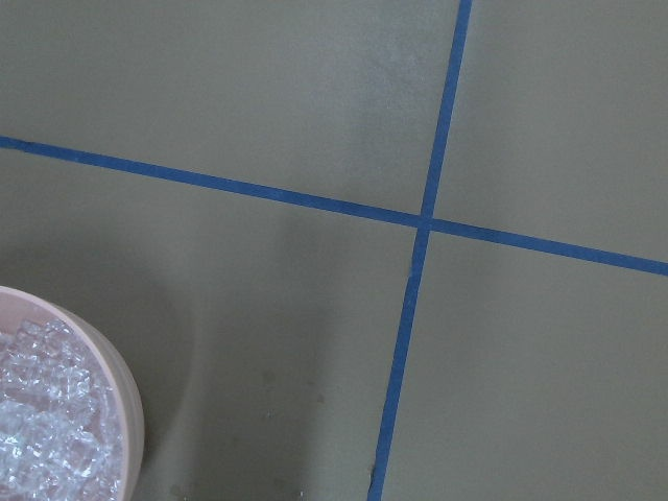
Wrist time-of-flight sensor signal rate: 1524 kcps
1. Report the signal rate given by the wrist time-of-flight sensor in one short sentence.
The signal rate is 1524 kcps.
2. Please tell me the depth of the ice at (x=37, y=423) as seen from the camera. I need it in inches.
roughly 12.8 in
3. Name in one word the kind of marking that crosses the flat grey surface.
Lines
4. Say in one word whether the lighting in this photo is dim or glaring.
Dim
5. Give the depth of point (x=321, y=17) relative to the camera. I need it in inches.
roughly 16.2 in
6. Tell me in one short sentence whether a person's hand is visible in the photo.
No, there is no hand in view.
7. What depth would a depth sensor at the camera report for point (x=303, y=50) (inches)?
roughly 16.0 in
